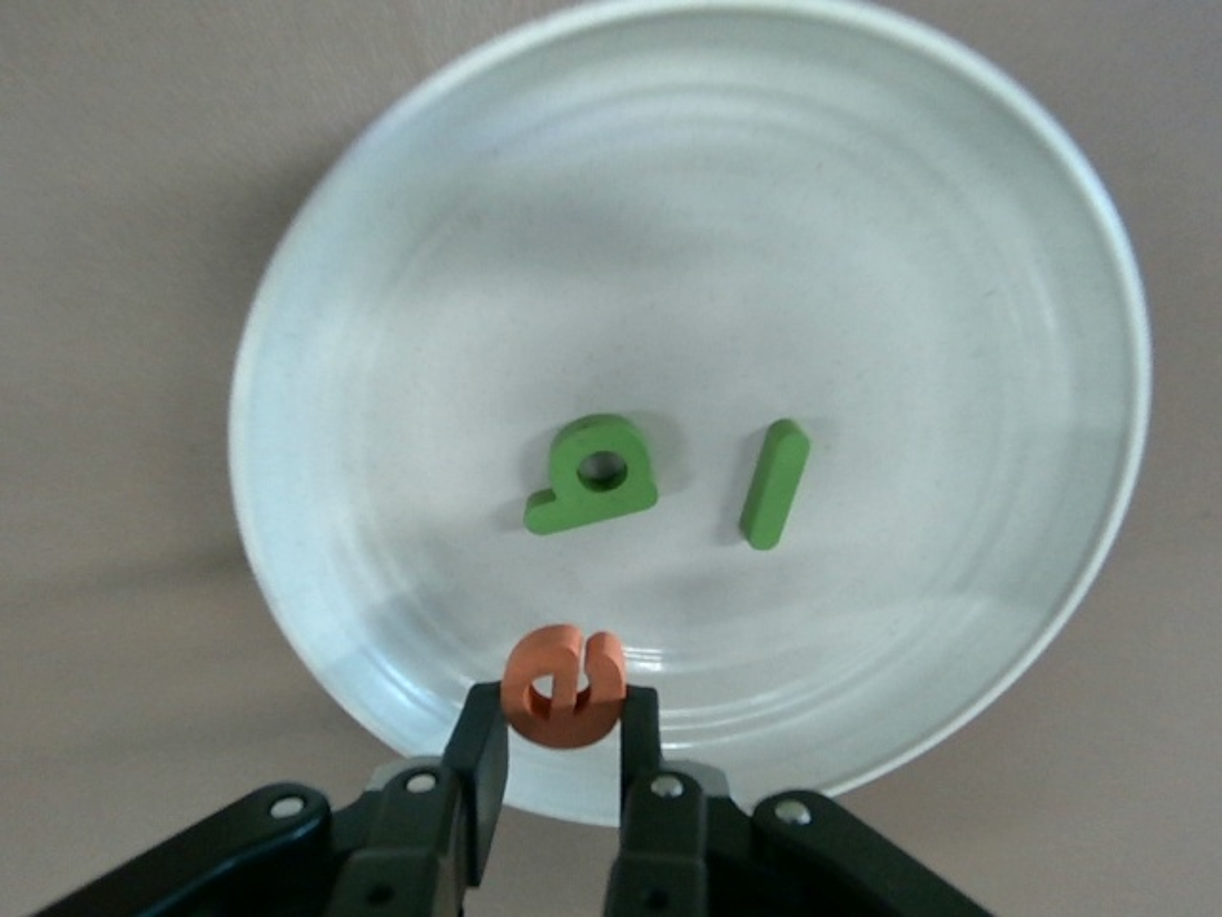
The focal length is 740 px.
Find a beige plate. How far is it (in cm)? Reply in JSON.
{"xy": [860, 287], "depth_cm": 16.6}
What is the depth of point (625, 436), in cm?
17.1
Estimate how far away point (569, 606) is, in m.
0.197
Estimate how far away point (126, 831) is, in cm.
23.0
